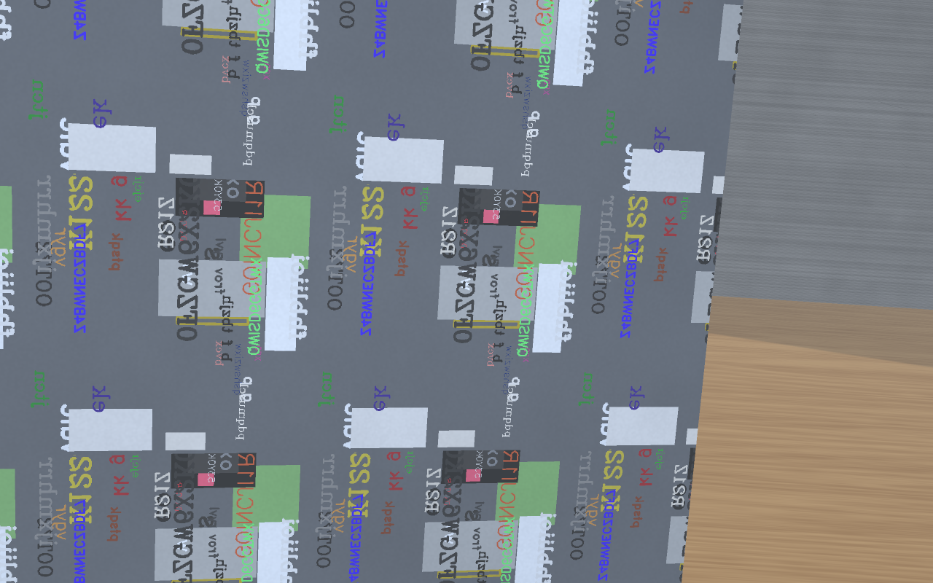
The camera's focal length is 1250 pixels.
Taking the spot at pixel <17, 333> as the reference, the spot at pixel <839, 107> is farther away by 718 mm.
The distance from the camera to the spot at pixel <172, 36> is 249 mm.
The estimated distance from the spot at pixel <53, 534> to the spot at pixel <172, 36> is 108 mm.
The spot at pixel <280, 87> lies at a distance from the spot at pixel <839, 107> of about 796 mm.
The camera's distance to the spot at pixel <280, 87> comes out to 256 mm.
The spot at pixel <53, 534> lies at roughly 265 mm from the camera.
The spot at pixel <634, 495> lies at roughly 293 mm from the camera.
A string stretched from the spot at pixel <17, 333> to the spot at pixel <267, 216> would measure 56 mm.
